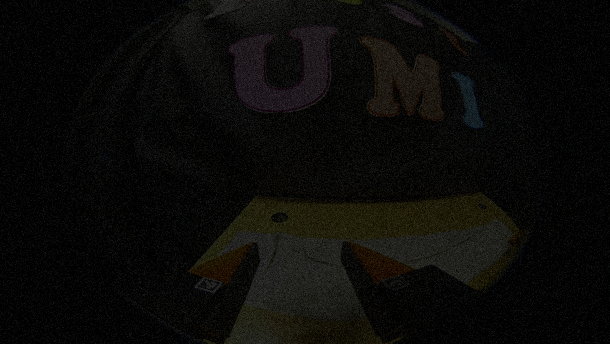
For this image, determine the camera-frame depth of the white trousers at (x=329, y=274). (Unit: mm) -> Maybe 262 millimeters.
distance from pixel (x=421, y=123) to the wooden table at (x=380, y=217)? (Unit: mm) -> I get 356 millimeters.
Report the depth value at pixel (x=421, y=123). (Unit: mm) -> It's 385 millimeters away.
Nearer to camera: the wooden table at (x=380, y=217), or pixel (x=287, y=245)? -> That would be pixel (x=287, y=245).
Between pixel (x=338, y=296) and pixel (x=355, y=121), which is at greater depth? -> Pixel (x=355, y=121) is deeper.
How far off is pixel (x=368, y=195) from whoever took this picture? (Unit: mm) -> Roughly 521 millimeters.
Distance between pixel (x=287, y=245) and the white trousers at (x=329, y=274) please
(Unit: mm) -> About 115 millimeters.
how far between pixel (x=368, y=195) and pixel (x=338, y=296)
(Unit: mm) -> ~386 millimeters
